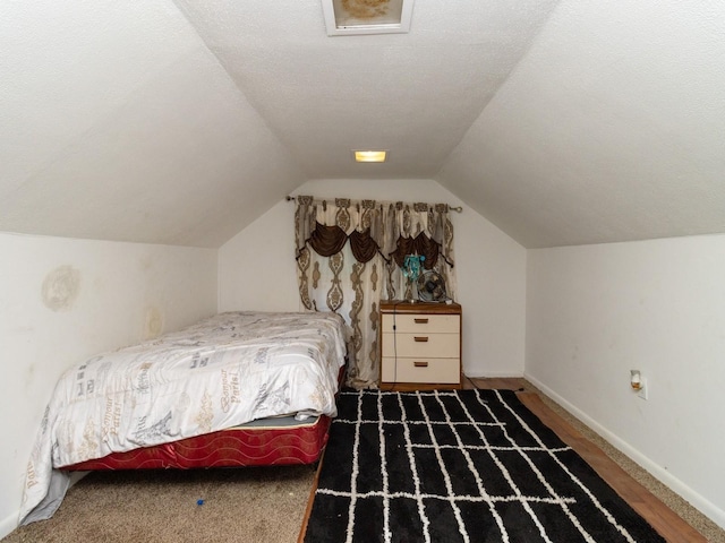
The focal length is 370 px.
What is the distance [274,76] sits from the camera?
5.58ft

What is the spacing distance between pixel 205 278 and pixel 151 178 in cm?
173

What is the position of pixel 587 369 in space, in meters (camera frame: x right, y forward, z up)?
(1.62, 2.65, -0.71)

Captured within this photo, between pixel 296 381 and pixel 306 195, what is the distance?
233 cm

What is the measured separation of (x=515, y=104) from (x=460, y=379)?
7.57 ft

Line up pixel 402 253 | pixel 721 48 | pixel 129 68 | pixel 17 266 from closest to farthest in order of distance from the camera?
1. pixel 721 48
2. pixel 129 68
3. pixel 17 266
4. pixel 402 253

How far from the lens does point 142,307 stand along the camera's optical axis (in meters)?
2.51

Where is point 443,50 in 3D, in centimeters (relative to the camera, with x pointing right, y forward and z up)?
(33, 151, 91)

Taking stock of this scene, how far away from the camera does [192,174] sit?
2162 millimetres

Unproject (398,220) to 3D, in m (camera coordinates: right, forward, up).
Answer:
(0.36, 3.67, 0.51)

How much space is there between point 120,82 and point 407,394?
2834 mm

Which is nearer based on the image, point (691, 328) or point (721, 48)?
point (721, 48)

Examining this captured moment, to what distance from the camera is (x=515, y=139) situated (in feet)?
6.86

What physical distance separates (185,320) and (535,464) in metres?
2.75

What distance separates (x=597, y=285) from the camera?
255 cm

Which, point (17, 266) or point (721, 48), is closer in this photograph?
point (721, 48)

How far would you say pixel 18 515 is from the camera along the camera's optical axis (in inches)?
63.6

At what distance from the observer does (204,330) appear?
2.68 metres

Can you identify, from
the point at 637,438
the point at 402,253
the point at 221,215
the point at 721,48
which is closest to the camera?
the point at 721,48

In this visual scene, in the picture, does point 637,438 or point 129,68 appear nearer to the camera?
point 129,68

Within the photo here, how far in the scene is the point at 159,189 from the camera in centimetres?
207

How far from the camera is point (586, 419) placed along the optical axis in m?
2.62

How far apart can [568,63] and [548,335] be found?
2.46 metres
